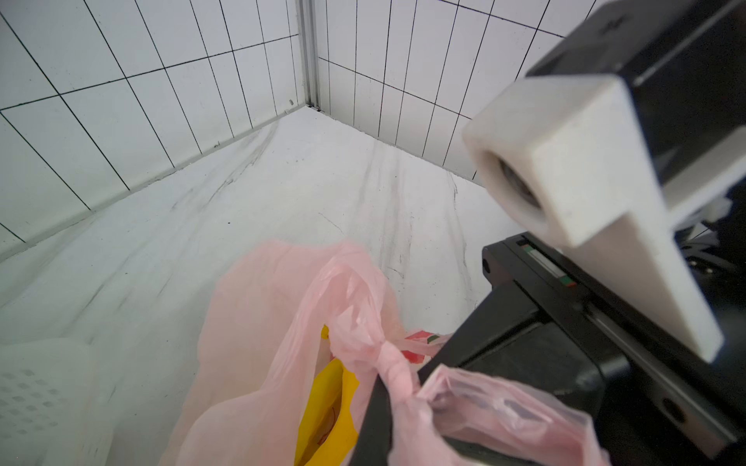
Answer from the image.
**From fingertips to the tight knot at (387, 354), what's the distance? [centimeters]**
approx. 1.1 centimeters

